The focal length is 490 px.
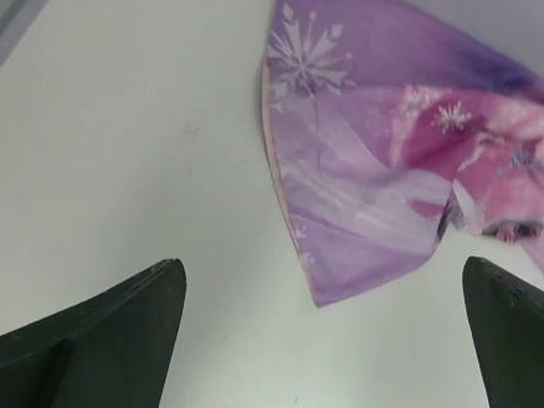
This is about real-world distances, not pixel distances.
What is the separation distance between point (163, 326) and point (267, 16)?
1.457 ft

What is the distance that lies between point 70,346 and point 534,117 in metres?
0.554

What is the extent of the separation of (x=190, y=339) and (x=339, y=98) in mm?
281

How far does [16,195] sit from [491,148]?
47.6cm

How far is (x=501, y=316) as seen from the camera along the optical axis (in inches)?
4.43

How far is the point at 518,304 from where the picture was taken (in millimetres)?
102

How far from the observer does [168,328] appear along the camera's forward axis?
137 mm

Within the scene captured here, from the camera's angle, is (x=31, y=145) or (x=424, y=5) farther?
(x=424, y=5)

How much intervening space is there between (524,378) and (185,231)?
14.50 inches

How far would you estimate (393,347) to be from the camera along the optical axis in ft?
1.525

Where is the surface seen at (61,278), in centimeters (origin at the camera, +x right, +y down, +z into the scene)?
(-17.1, 6.1, 41.2)

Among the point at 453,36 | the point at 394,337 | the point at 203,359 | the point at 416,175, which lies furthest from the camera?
the point at 453,36

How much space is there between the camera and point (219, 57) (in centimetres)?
48.8

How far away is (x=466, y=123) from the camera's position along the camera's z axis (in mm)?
521

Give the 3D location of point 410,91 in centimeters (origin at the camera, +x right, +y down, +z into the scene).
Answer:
(15.1, -12.3, 51.6)

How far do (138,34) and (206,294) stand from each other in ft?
0.834

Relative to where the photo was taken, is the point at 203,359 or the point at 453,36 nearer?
the point at 203,359

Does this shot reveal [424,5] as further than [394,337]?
Yes

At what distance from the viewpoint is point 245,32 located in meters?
0.501

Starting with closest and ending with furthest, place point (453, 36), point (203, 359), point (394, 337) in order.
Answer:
point (203, 359)
point (394, 337)
point (453, 36)

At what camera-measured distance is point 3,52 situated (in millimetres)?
442

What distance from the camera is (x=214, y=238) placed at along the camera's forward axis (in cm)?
44.7

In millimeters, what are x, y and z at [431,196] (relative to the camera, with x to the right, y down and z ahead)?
(172, -8, 509)
